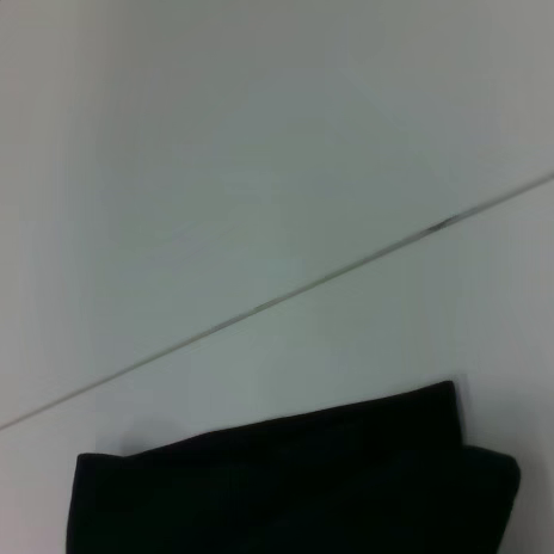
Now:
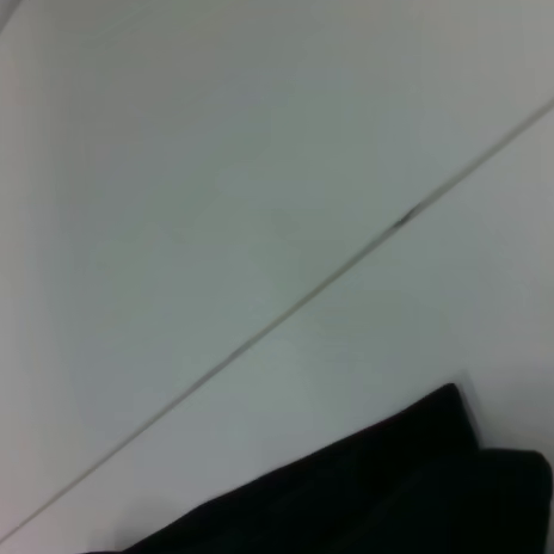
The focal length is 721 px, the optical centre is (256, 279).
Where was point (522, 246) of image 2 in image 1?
[537, 277]
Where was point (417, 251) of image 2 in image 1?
[443, 257]
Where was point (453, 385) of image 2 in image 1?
[451, 382]
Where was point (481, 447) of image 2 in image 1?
[465, 441]
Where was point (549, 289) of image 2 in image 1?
[552, 321]
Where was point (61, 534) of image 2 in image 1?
[70, 428]
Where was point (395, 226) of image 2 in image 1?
[429, 229]
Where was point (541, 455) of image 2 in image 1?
[514, 460]
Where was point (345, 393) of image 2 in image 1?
[354, 366]
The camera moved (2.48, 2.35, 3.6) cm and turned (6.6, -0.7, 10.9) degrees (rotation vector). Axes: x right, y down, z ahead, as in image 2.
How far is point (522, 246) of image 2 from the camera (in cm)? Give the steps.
In image 1: (537, 277)
Lens distortion: small
Without the rotation = (537, 277) rotated by (-6.6, 0.7, -10.9) degrees = (550, 306)
Parallax in y = 306 − 246 = 60 px
Pixels from centre = 306 − 279 = 27 px
Depth = (focal length × move down − pixels from centre × move ahead) ÷ parallax = (721 × 2.35 − 27 × 3.6) ÷ 60 = (1694.35 − 97.2) ÷ 60 = 1597.15 ÷ 60 = 26.6 cm
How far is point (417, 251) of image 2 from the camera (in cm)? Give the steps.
In image 1: (443, 257)
Lens distortion: small
Without the rotation = (443, 257) rotated by (-6.6, 0.7, -10.9) degrees = (453, 304)
Parallax in y = 304 − 251 = 53 px
Pixels from centre = 304 − 279 = 25 px
Depth = (focal length × move down − pixels from centre × move ahead) ÷ parallax = (721 × 2.35 − 25 × 3.6) ÷ 53 = (1694.35 − 90) ÷ 53 = 1604.35 ÷ 53 = 30.3 cm
